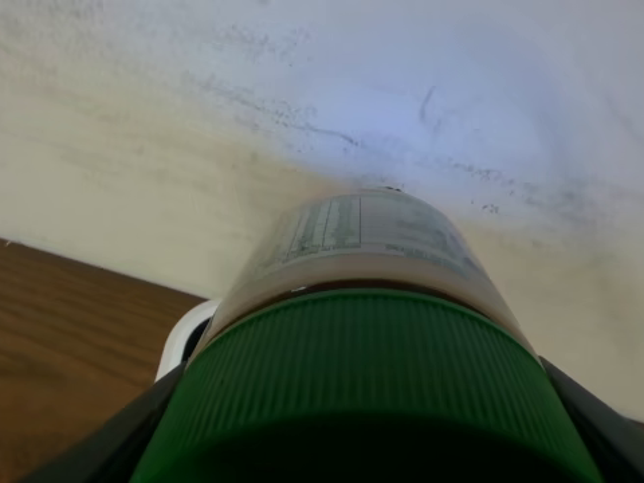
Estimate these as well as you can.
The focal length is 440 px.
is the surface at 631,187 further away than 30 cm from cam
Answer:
Nope.
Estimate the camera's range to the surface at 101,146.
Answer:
20.8 cm.
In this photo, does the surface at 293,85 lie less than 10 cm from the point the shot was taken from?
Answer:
Nope.
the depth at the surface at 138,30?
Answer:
16.3 cm.
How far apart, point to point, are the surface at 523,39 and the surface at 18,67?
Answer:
19.6 cm.
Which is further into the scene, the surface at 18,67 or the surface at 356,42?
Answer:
The surface at 18,67.
